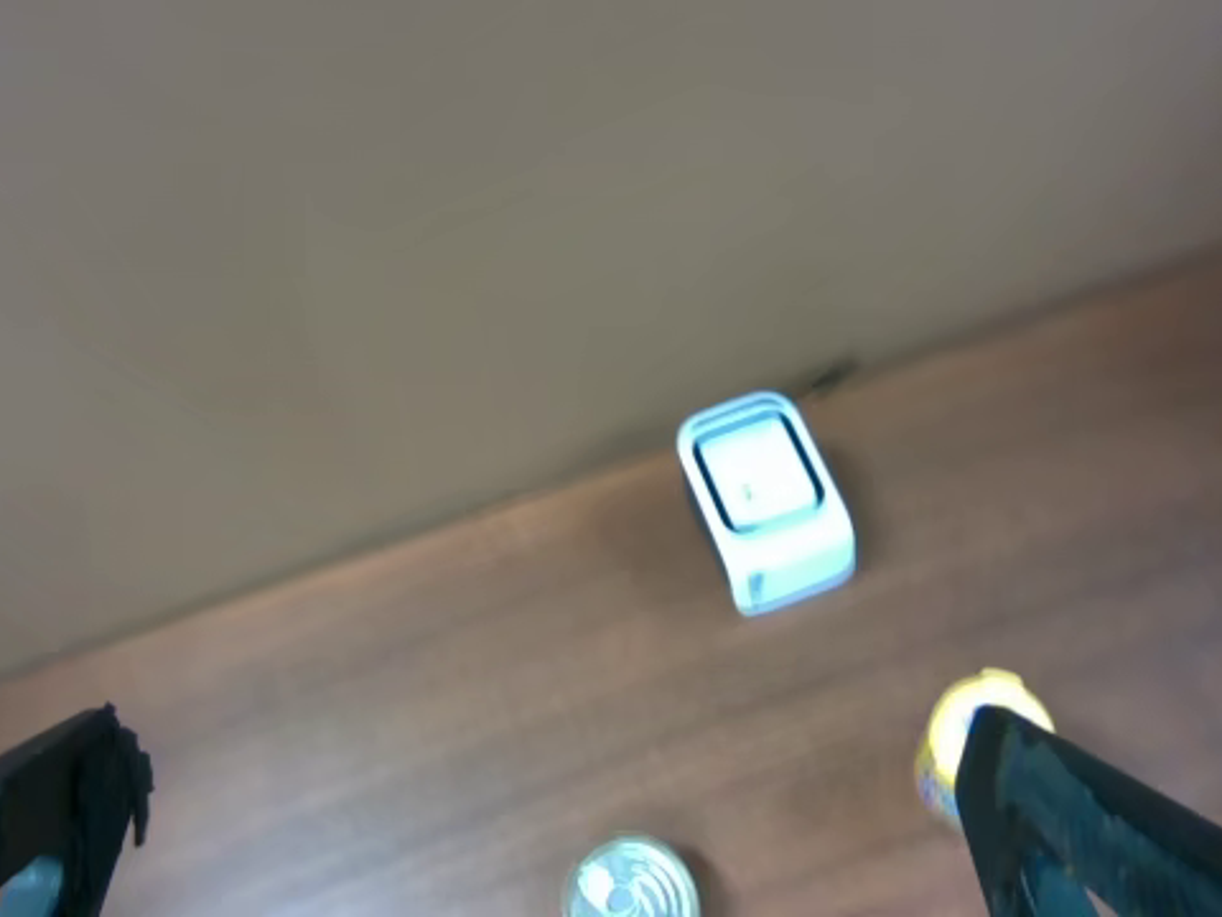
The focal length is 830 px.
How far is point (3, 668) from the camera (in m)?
0.706
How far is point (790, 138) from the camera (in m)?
0.512
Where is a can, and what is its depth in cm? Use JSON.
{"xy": [630, 880], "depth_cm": 47.1}
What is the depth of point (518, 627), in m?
0.627
